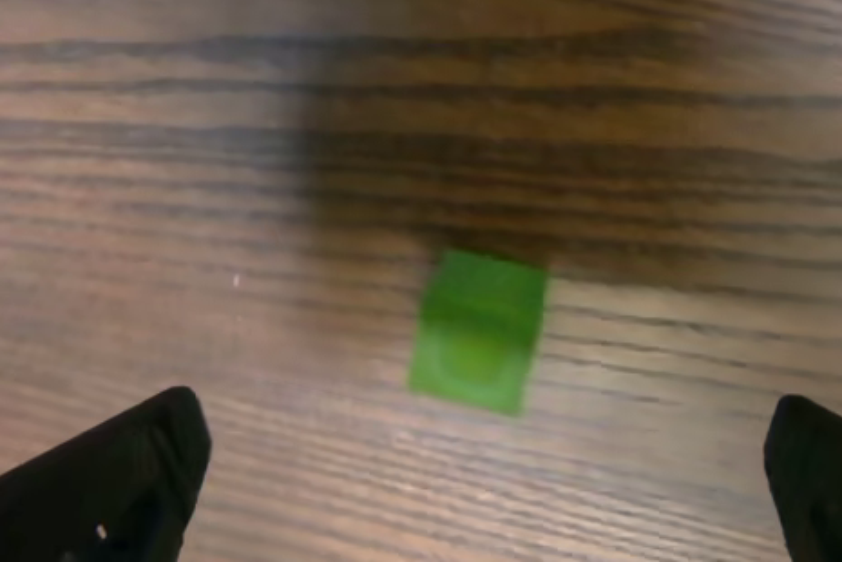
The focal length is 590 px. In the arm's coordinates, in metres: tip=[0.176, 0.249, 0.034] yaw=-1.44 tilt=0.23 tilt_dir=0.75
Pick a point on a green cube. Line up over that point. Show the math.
Green cube: pixel (480, 330)
Spot straight below the gripper: (502, 354)
Gap right in the picture: about -0.004 m
Gap up in the picture: about 0.005 m
Picture right, in the arm's axes = (cos(yaw), sin(yaw)) = (cos(-1.44), sin(-1.44)) = (0.130, -0.991)
Picture up, in the arm's axes = (-sin(yaw), cos(yaw)) = (0.991, 0.130)
Move = gap right * picture right + gap up * picture up = -0.004 * (0.130, -0.991) + 0.005 * (0.991, 0.130) = (0.004, 0.005) m
New position = tip + move = (0.176, 0.249) + (0.004, 0.005) = (0.180, 0.254) m
Length of the move = sqrt(0.004^2 + 0.005^2) = 0.006 m
Lined up to begin with (within 0.02 m)? 0.006 < 0.02, so yes
